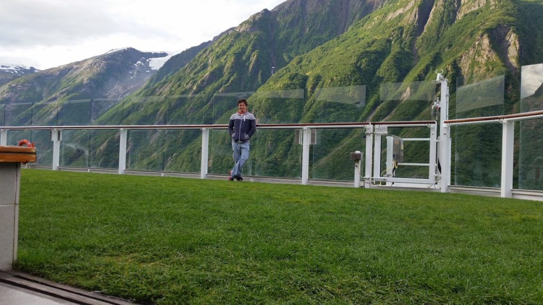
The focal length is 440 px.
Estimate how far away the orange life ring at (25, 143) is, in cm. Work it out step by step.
Edge pixels: (17, 143), (34, 144)
Actual size ≈ 12.6 cm
Size in pixels = sqrt((34 - 17)^2 + (144 - 143)^2) = 17 px
Distance = focal length * actual size / size in pixels = 440 * 12.6 / 17 = 326.1 cm
